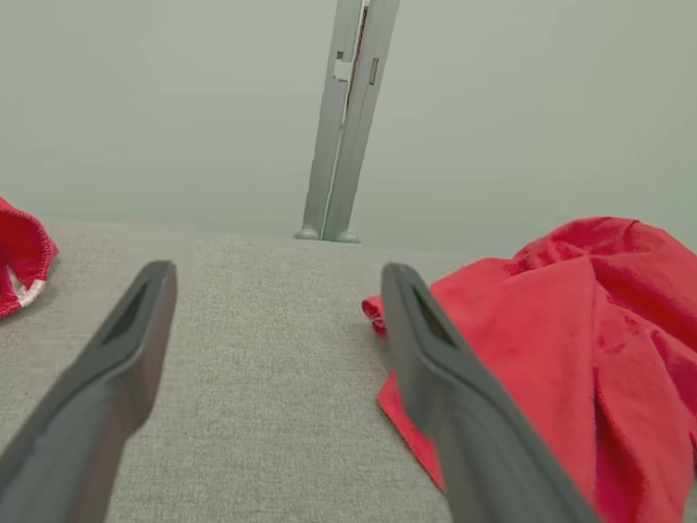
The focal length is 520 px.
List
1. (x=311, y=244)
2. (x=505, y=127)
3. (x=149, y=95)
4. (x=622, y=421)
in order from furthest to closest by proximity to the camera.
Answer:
(x=505, y=127), (x=149, y=95), (x=311, y=244), (x=622, y=421)

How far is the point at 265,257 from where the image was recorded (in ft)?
1.414

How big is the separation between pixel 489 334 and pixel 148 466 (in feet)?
0.676

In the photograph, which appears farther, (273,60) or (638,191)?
(638,191)

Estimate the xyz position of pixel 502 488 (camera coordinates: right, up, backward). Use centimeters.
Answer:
(1.9, -2.8, -6.7)

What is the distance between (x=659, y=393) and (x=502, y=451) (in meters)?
0.270

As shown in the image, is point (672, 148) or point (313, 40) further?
point (672, 148)

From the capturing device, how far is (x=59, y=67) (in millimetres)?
620

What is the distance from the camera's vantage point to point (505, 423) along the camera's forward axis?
75 mm

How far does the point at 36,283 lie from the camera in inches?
11.78

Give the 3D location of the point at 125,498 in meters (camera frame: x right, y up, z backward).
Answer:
(-0.095, -0.102, -0.210)

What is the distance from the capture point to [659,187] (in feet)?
2.874

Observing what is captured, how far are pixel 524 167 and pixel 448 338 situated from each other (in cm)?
78.3

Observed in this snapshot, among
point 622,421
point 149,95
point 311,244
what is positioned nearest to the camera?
point 622,421

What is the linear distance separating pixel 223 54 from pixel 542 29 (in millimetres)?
426

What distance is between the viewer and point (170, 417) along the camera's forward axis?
252 mm

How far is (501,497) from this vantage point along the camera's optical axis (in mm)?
67

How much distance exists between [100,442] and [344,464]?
0.204m

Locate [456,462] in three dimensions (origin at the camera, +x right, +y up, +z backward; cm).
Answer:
(1.5, -2.8, -7.6)

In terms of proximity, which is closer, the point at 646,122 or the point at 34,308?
the point at 34,308

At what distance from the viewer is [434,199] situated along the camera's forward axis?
32.23 inches

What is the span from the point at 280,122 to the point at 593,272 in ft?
1.512

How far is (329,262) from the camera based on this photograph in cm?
44.8
